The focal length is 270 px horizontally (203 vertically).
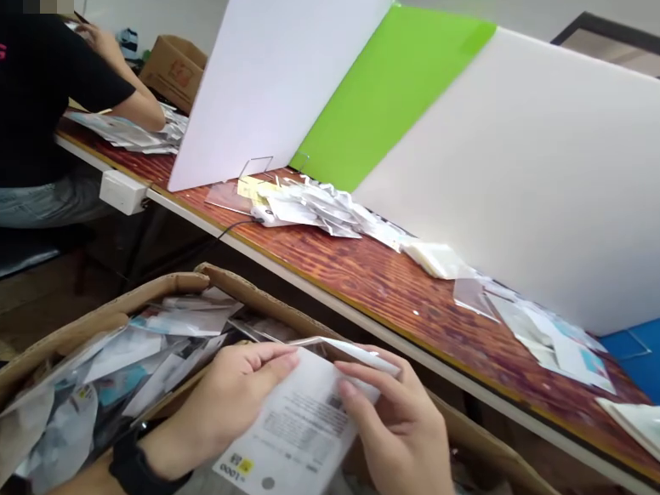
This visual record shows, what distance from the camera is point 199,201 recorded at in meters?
0.480

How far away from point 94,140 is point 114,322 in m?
0.489

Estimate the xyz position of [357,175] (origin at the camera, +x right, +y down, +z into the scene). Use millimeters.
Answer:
(84, -308, 882)

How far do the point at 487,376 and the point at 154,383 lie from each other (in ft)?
1.638

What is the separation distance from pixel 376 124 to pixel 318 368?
2.664 ft

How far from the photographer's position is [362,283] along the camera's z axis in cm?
54.8

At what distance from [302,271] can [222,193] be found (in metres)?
0.293

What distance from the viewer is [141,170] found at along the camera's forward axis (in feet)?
1.477

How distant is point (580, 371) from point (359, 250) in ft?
1.724

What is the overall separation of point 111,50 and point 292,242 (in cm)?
71.1

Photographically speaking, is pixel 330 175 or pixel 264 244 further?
pixel 330 175

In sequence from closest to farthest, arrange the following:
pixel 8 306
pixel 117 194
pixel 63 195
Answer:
pixel 117 194, pixel 63 195, pixel 8 306

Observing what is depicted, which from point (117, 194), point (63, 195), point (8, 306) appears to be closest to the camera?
point (117, 194)

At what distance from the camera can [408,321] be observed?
20.73 inches

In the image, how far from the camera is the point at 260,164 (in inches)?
27.83

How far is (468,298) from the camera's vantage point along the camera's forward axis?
29.96 inches

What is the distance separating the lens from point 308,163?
0.925 metres

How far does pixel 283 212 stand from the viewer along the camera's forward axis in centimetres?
52.7

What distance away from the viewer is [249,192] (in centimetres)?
62.6

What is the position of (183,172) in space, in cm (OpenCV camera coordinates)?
(-25.6, -17.5, 41.2)

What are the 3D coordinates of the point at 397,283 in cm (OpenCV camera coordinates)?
(13.5, 9.9, 62.9)
